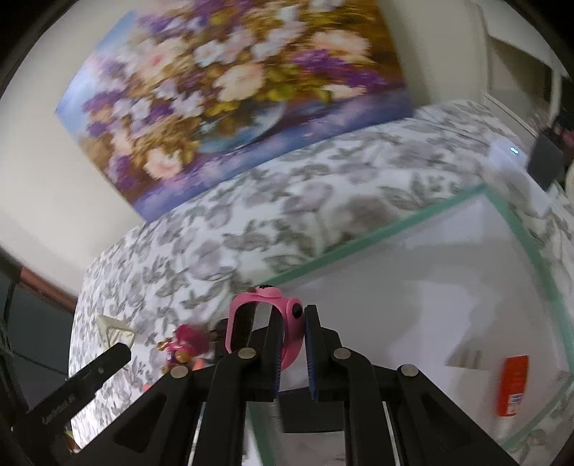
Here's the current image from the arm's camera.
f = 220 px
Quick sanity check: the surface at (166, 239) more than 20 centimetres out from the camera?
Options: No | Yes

Yes

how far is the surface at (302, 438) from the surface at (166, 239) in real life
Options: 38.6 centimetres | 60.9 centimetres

38.6 centimetres

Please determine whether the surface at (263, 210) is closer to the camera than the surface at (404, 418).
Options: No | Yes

No

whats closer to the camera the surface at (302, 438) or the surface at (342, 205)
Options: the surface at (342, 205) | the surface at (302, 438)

the surface at (302, 438)

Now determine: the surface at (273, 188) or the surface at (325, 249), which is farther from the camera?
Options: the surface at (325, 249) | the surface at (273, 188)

the surface at (273, 188)

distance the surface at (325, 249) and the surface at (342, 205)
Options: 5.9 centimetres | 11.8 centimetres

5.9 centimetres

